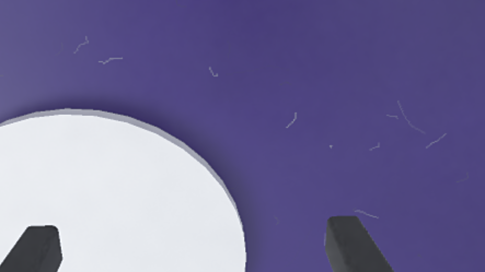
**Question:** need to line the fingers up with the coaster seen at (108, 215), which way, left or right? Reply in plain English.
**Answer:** The side of the gripper that the coaster seen at (108, 215) is on is the left.

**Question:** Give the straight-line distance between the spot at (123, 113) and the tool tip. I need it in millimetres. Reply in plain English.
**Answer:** Distance from the fingertips to the spot at (123, 113): 44 mm.

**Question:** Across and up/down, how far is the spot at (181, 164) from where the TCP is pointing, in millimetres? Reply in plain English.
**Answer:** The sideways and vertical offset from the gripper's axis to the spot at (181, 164) is 4 mm to the left and 1 mm up.

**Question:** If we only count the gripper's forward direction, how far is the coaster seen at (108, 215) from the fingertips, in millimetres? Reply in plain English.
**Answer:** Only counting the approach direction, the coaster seen at (108, 215) is forward of the fingertip plane by 33 mm.

